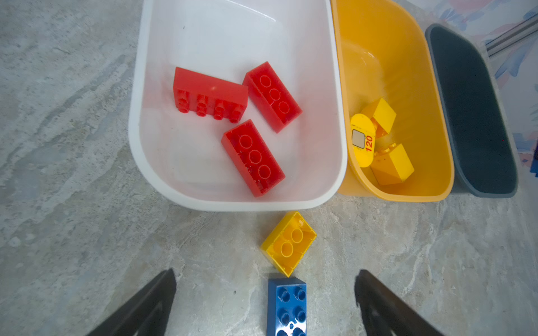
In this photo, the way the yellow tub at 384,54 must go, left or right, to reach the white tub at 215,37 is left.
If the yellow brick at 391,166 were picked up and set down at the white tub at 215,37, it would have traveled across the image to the left.
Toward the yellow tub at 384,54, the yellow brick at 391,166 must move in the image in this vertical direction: up.
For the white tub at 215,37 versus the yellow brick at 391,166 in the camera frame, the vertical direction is up.
